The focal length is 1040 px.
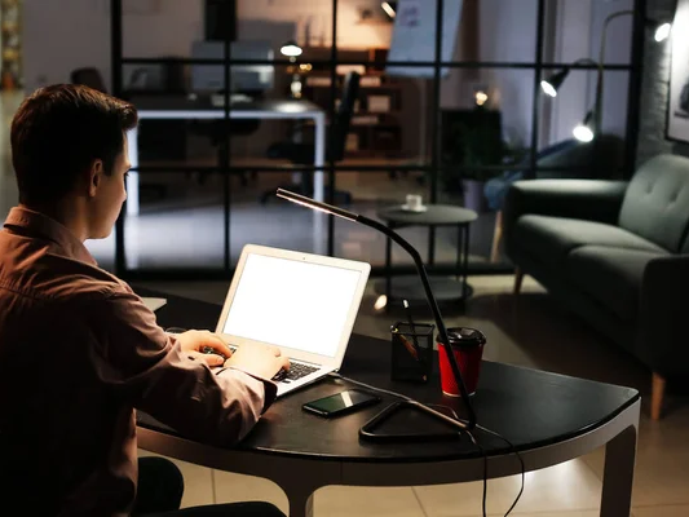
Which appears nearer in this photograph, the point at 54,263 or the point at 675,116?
the point at 54,263

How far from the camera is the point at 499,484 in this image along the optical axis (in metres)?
3.30

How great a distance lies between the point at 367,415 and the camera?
1.86m

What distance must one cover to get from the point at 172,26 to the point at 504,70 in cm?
191

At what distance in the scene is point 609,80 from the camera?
6302 mm

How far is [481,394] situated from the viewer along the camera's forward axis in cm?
197

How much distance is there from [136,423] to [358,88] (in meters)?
4.45

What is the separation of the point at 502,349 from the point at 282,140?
202 cm

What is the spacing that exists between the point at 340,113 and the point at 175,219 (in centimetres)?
157

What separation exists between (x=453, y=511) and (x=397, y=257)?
3439 mm

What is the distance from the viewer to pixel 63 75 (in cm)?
712

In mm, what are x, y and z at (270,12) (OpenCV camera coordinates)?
(-413, -1380, 5848)

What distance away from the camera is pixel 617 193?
5.71m

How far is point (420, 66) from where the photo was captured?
599 centimetres

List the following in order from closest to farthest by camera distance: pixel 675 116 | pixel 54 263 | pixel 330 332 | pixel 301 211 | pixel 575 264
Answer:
pixel 54 263 → pixel 330 332 → pixel 575 264 → pixel 675 116 → pixel 301 211

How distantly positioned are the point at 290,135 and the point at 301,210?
0.89 meters

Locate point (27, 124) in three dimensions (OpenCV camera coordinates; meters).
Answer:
(-0.47, -0.20, 1.54)

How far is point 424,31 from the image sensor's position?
5958mm

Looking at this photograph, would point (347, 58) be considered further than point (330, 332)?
Yes

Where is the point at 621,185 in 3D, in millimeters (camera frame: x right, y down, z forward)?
(1521, -402, 5759)

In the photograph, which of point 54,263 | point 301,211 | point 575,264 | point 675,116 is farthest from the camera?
point 301,211

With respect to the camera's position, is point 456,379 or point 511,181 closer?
point 456,379

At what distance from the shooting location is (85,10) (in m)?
6.04
